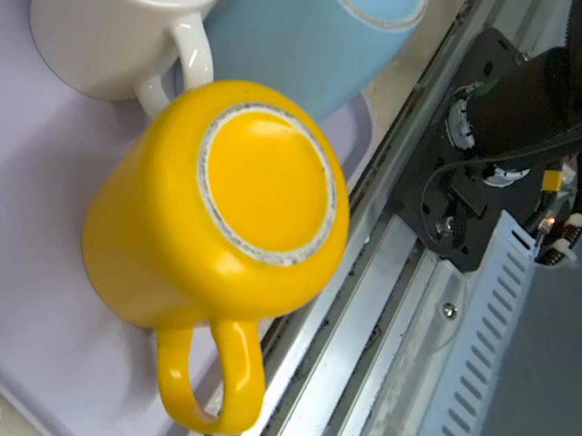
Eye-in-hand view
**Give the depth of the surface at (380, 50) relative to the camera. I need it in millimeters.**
211

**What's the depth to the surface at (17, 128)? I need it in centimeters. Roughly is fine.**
20

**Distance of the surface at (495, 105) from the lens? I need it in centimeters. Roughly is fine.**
35

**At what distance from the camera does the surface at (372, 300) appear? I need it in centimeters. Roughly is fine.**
32

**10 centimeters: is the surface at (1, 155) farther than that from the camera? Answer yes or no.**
Yes

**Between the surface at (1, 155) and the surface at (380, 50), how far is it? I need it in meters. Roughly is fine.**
0.17

